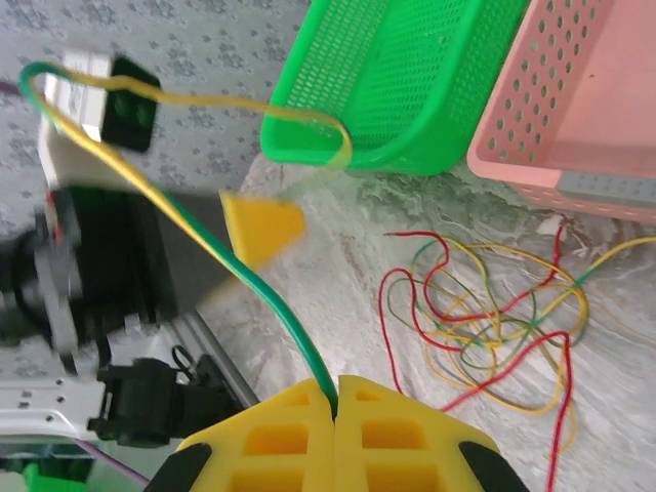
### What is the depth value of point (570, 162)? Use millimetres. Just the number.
296

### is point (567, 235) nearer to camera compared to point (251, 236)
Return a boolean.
False

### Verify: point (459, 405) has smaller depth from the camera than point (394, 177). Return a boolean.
True

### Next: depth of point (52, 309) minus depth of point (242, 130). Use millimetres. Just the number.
-588

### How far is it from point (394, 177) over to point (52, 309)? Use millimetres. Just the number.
343

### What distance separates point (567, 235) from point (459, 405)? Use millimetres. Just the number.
147

